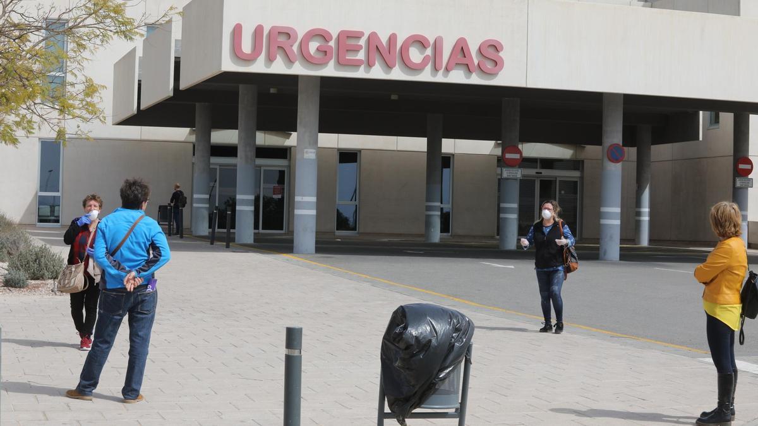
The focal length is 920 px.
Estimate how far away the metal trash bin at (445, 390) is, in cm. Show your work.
Endpoints: (461, 363), (420, 408)
Real size ≈ 35.6 cm
Size in the image = √((461 − 420)² + (408 − 363)²) = 61 px
Depth = focal length × real size / size in the image = 920 × 35.6 / 61 = 536.9 cm
